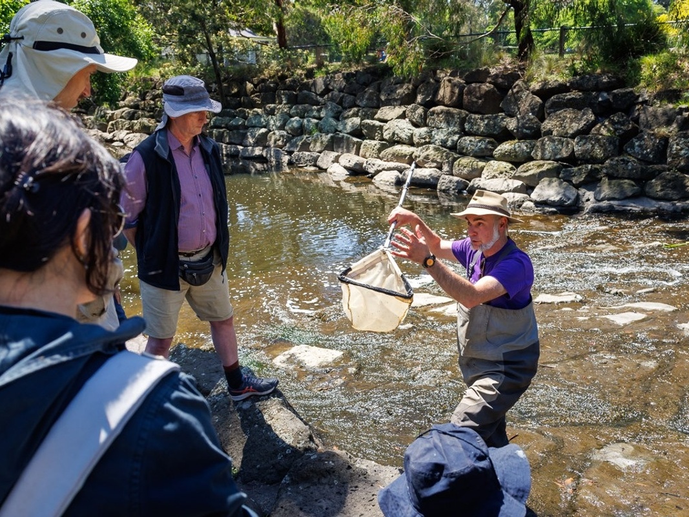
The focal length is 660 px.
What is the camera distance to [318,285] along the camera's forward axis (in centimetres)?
688

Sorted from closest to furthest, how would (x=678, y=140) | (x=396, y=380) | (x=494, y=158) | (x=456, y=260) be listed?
(x=456, y=260)
(x=396, y=380)
(x=678, y=140)
(x=494, y=158)

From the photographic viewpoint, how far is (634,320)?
16.8 ft

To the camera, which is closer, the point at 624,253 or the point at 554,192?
the point at 624,253

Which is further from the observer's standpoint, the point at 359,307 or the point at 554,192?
the point at 554,192

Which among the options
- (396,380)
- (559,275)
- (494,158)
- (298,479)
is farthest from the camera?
(494,158)

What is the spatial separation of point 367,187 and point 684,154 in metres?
5.68

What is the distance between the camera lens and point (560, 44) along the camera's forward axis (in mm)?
11449

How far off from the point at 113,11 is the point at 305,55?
5.63m

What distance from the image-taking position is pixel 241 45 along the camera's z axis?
18869 mm

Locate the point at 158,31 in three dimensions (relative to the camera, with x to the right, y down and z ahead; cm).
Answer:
(-532, -650, 1942)

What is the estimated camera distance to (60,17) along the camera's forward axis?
250cm

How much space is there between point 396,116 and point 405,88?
61 centimetres

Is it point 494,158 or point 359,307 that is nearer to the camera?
point 359,307

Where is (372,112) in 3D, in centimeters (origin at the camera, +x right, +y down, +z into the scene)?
(64, -327, 1483)

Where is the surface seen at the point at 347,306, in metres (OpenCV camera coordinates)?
(0.01, 0.22, 3.11)

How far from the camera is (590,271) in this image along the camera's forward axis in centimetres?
664

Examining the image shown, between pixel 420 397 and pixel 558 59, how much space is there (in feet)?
29.8

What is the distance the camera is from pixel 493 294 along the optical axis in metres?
2.79

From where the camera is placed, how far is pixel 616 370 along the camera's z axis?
427 cm

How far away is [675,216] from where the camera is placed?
8788 millimetres

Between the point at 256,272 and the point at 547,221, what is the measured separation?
169 inches

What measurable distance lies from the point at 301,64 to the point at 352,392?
15.1 m
